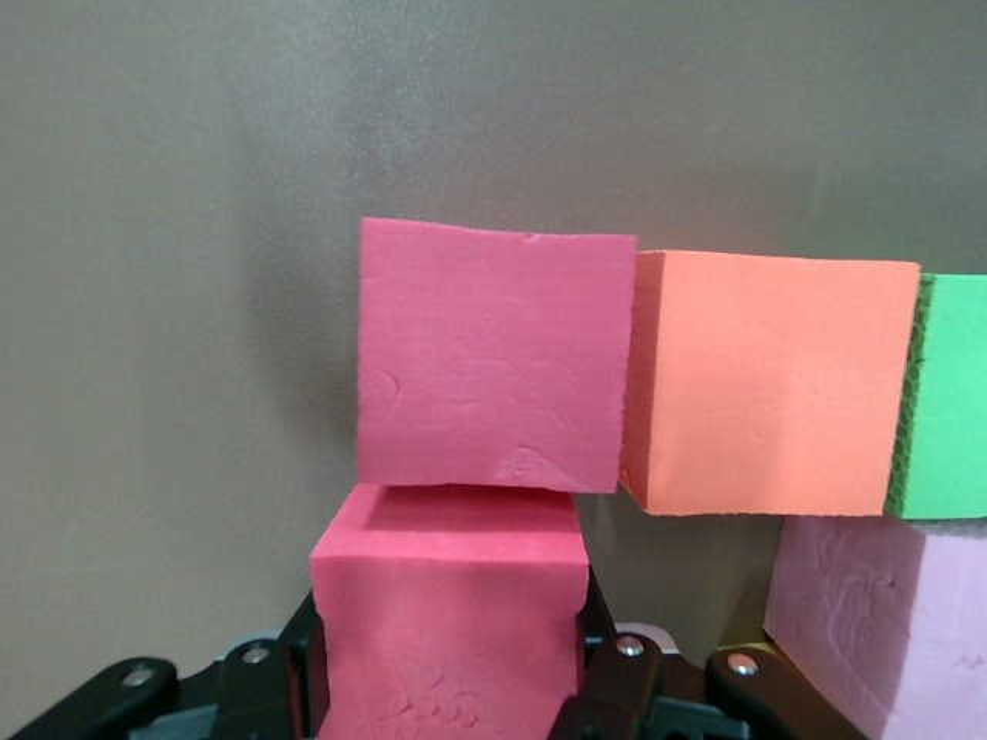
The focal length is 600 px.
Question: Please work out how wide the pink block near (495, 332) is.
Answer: ~5.8 centimeters

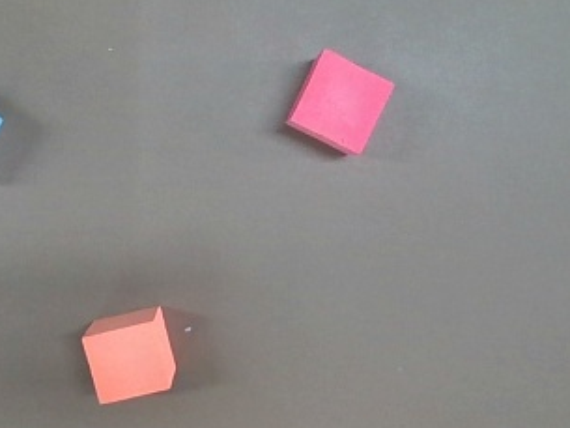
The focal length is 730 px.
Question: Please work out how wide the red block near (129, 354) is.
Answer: ~7.1 centimeters

